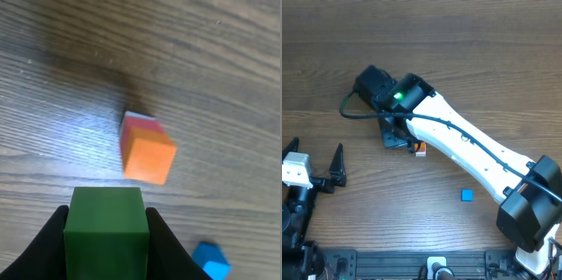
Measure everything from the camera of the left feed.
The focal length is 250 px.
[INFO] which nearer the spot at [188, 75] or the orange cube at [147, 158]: The orange cube at [147, 158]
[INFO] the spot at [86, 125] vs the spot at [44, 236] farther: The spot at [86, 125]
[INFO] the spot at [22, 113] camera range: 20.6cm
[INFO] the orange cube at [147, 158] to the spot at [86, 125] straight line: 8.4cm
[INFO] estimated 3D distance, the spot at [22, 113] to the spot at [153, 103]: 11.2cm
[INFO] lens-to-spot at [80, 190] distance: 9.4cm
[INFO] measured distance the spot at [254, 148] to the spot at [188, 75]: 9.6cm
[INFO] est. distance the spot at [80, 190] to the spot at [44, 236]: 2.7cm
